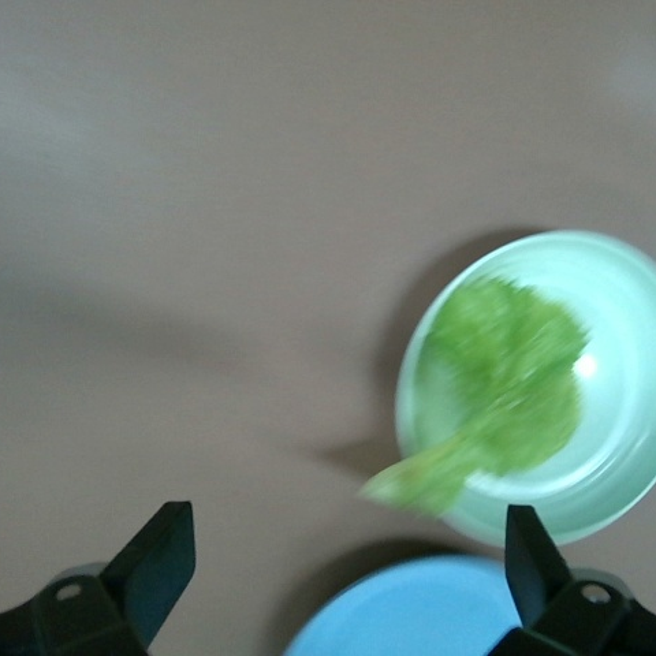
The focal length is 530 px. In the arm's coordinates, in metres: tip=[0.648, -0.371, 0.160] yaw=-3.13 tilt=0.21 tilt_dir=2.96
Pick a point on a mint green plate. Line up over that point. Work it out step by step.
Mint green plate: at (638, 365)
Going straight down, the gripper lands at: (311, 403)
Offset right in the image ≈ 0.217 m
Offset up in the image ≈ 0.013 m
Image right, in the arm's axes = (cos(yaw), sin(yaw)) = (cos(-3.13), sin(-3.13)) = (-1.000, -0.012)
Image up, in the arm's axes = (-sin(yaw), cos(yaw)) = (0.012, -1.000)
Move = offset right × image right + offset up × image up = 0.217 × (-1.000, -0.012) + 0.013 × (0.012, -1.000) = (-0.217, -0.016) m
Goal = tip + move = (0.648, -0.371) + (-0.217, -0.016) = (0.431, -0.387) m
Distance to move = √((-0.217)² + (-0.016)²) = 0.218 m
Lined up to begin with (within 0.02 m)? 0.218 ≥ 0.02, so no
